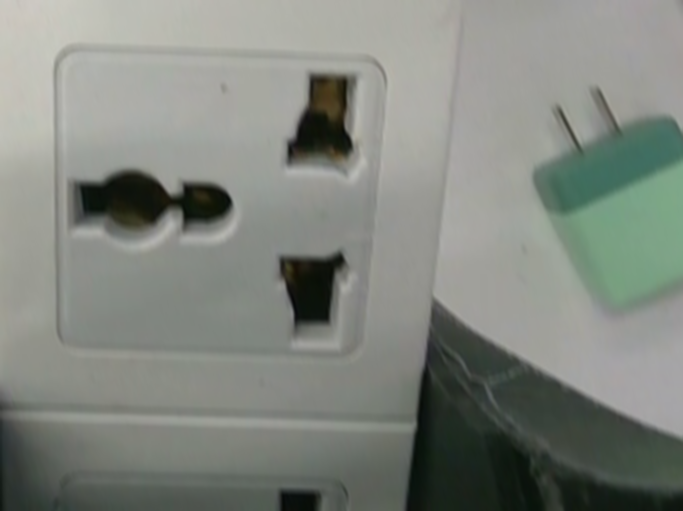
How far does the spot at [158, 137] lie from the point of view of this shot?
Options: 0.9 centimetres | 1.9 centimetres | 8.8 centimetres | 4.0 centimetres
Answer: 8.8 centimetres
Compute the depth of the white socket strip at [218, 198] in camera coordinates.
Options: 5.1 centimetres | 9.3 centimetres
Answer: 9.3 centimetres
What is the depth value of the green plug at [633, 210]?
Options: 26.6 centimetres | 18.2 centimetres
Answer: 26.6 centimetres
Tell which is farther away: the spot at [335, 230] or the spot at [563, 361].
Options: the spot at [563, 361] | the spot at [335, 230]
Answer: the spot at [563, 361]
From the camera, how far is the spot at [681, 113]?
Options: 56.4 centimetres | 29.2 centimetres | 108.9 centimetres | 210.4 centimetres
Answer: 29.2 centimetres
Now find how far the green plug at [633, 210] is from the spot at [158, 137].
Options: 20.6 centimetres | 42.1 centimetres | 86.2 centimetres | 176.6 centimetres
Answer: 20.6 centimetres
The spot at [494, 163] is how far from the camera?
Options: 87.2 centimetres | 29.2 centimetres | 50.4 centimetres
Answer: 29.2 centimetres
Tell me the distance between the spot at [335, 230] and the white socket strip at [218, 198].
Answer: 1.3 centimetres
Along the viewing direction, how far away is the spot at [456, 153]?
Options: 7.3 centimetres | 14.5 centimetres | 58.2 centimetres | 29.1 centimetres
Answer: 29.1 centimetres
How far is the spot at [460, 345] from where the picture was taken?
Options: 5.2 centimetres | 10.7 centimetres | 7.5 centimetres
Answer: 10.7 centimetres
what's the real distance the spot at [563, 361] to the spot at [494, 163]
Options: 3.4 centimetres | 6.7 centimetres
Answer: 6.7 centimetres
